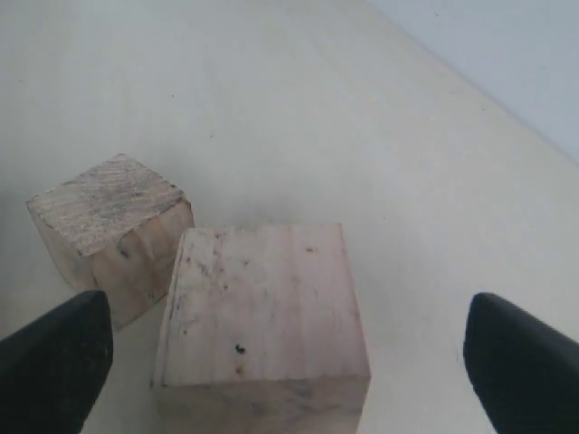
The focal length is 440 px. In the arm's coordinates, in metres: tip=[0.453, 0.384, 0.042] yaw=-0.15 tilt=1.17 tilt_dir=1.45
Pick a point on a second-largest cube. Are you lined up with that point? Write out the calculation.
Second-largest cube: pixel (263, 308)
Where the gripper would land, going straight down: (287, 341)
Error right in the image ≈ -0.008 m
Error up in the image ≈ 0.011 m
Image right, in the arm's axes = (cos(yaw), sin(yaw)) = (cos(-0.15), sin(-0.15)) = (0.989, -0.149)
Image up, in the arm's axes = (-sin(yaw), cos(yaw)) = (0.149, 0.989)
Move = error right × image right + error up × image up = -0.008 × (0.989, -0.149) + 0.011 × (0.149, 0.989) = (-0.006, 0.012) m
Target = tip + move = (0.453, 0.384) + (-0.006, 0.012) = (0.447, 0.396) m
Length of the move = √((-0.006)² + 0.012²) = 0.013 m
Lined up (within 0.02 m)? 0.013 < 0.02, so yes
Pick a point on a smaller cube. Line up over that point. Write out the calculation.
Smaller cube: pixel (109, 227)
Where the gripper would land, going straight down: (287, 341)
Error right in the image ≈ -0.071 m
Error up in the image ≈ 0.057 m
Image right, in the arm's axes = (cos(yaw), sin(yaw)) = (cos(-0.15), sin(-0.15)) = (0.989, -0.149)
Image up, in the arm's axes = (-sin(yaw), cos(yaw)) = (0.149, 0.989)
Move = error right × image right + error up × image up = -0.071 × (0.989, -0.149) + 0.057 × (0.149, 0.989) = (-0.062, 0.067) m
Target = tip + move = (0.453, 0.384) + (-0.062, 0.067) = (0.391, 0.451) m
Length of the move = √((-0.062)² + 0.067²) = 0.091 m
Lined up to begin with (within 0.02 m)? 0.091 ≥ 0.02, so no
